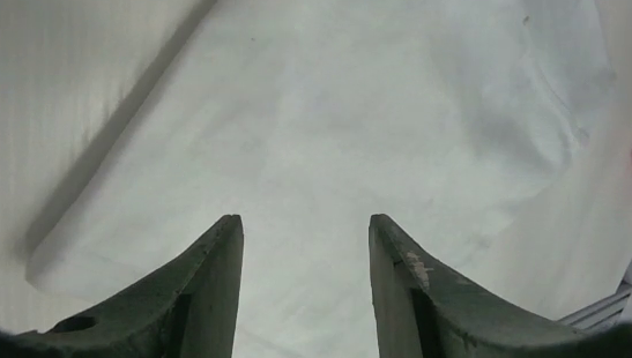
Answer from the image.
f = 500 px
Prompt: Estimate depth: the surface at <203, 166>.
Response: The surface at <203, 166> sits about 232 millimetres away.

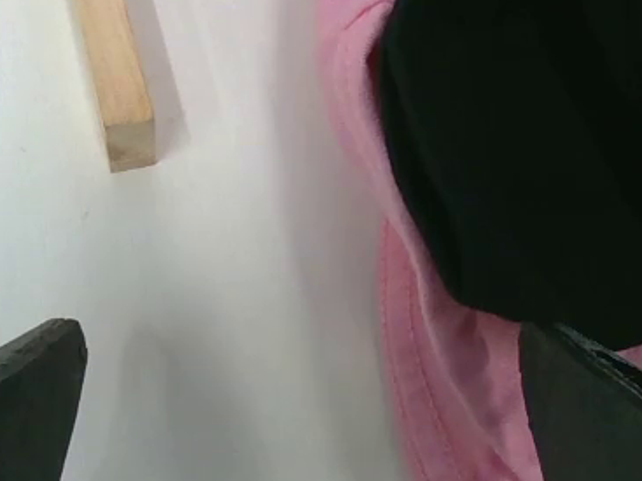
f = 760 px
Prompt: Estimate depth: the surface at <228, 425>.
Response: The surface at <228, 425> sits about 179 millimetres away.

